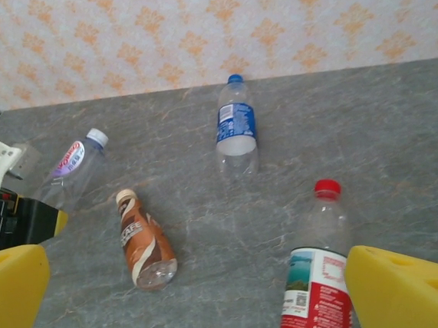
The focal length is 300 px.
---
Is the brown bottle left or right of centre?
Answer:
Left.
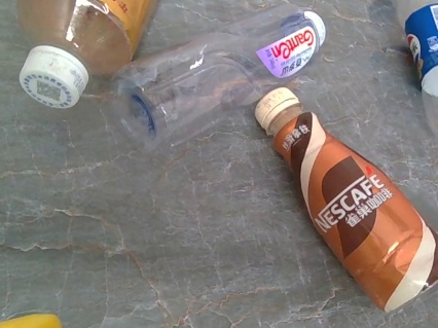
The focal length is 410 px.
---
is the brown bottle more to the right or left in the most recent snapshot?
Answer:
Right.
